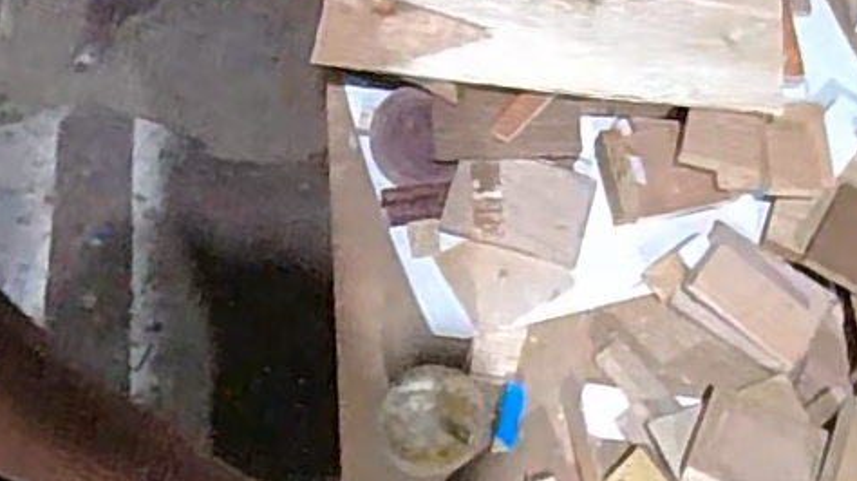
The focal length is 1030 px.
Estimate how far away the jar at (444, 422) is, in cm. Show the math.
Edges: (378, 417), (495, 417)
Actual size ≈ 7.7 cm
Size in pixels = 495 - 378 = 117 px
Distance = focal length * actual size / size in pixels = 1030 * 7.7 / 117 = 67.8 cm
